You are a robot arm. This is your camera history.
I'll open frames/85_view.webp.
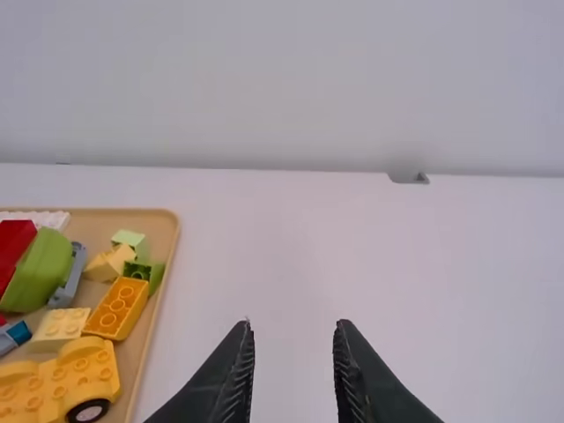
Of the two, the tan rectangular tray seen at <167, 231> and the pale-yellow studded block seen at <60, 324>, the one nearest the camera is the pale-yellow studded block.
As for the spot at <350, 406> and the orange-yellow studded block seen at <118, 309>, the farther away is the orange-yellow studded block seen at <118, 309>.
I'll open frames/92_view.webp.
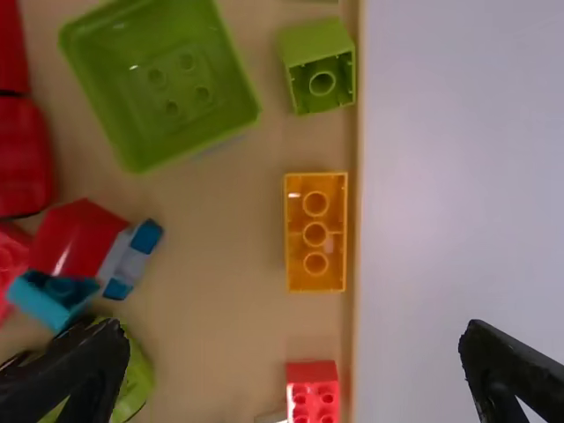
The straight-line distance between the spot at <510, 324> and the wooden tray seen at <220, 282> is 0.189 m.
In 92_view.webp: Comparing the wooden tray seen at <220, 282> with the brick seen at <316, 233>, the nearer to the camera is the brick.
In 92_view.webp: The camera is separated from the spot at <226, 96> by 0.158 m.
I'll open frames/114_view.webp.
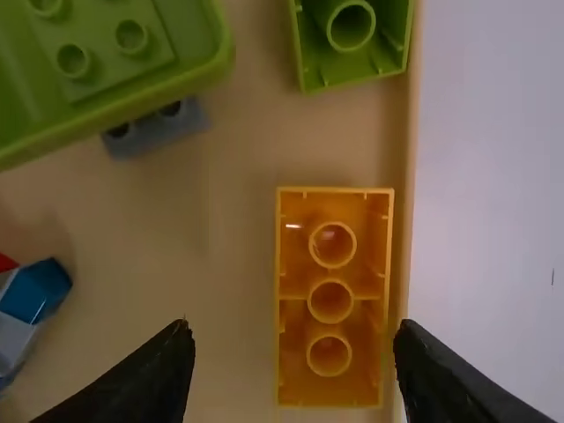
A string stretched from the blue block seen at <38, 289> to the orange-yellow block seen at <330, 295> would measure 0.089 m.
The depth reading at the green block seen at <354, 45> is 0.095 m.
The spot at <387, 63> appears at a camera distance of 0.102 m.
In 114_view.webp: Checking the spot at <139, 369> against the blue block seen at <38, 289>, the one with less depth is the spot at <139, 369>.
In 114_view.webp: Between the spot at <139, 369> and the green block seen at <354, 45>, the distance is 0.094 m.
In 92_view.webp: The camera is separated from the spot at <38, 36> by 0.173 m.
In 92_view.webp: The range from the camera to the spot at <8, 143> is 0.163 m.
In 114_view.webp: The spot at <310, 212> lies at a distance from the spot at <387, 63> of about 0.050 m.
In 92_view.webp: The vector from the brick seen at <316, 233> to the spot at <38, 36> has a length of 0.173 m.
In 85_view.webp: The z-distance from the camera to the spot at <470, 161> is 0.617 m.
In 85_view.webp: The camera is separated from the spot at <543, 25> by 0.481 m.
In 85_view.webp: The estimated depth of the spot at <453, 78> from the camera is 0.522 m.
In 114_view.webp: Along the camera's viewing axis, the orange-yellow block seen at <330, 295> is 0.100 m out.
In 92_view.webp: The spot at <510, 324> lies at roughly 0.222 m from the camera.
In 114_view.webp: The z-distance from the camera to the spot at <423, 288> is 0.122 m.
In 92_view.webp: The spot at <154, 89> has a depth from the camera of 0.154 m.
